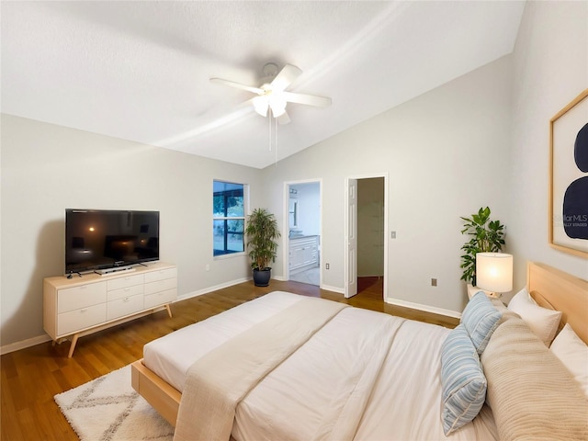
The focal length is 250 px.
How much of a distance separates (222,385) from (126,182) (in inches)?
125

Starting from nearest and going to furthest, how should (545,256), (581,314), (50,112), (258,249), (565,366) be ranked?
1. (565,366)
2. (581,314)
3. (545,256)
4. (50,112)
5. (258,249)

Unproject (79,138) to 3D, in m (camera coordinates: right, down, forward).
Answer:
(-2.55, -0.98, 2.98)

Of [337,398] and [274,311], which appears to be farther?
[274,311]

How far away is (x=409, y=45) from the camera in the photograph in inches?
103

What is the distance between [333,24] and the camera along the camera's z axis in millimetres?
2230

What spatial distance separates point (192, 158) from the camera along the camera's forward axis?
4.22 meters

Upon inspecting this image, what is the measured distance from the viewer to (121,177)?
3.38m

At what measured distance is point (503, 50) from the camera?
2.95 metres

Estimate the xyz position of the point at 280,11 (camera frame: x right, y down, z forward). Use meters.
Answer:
(-0.11, -1.69, 2.03)

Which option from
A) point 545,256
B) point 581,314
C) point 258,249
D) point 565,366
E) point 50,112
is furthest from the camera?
point 258,249

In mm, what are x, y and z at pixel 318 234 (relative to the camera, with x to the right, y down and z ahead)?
(721, 422, 7426)

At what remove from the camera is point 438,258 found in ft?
11.8

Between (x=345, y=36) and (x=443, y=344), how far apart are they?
2.69 m

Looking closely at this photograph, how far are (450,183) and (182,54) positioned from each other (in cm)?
354

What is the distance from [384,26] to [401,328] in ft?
8.77

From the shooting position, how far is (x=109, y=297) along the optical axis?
2.78m

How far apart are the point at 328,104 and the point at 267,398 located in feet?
8.04

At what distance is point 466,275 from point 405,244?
0.90m

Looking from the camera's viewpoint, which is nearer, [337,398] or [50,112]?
[337,398]

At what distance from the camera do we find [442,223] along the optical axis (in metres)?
3.55

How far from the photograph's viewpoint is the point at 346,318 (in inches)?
83.5
